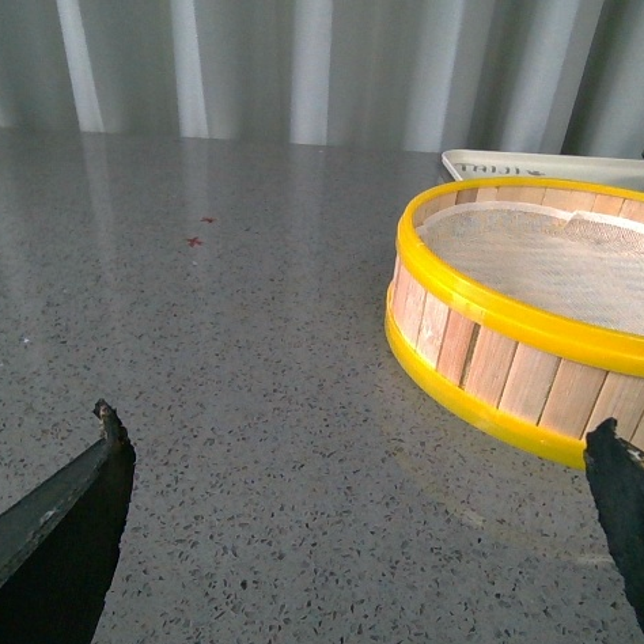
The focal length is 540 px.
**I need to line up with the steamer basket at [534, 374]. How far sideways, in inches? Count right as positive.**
3.4

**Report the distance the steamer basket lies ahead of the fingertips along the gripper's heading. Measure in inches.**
4.3

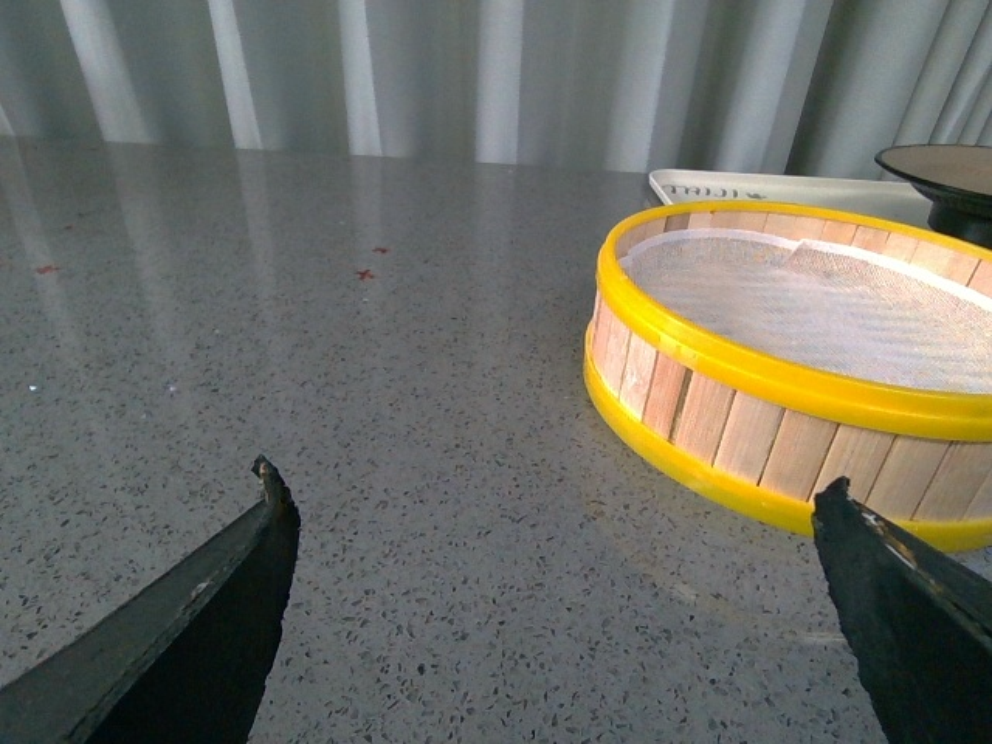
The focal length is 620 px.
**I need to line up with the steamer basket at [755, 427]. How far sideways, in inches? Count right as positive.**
3.4

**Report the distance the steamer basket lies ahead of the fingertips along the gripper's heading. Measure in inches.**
4.2

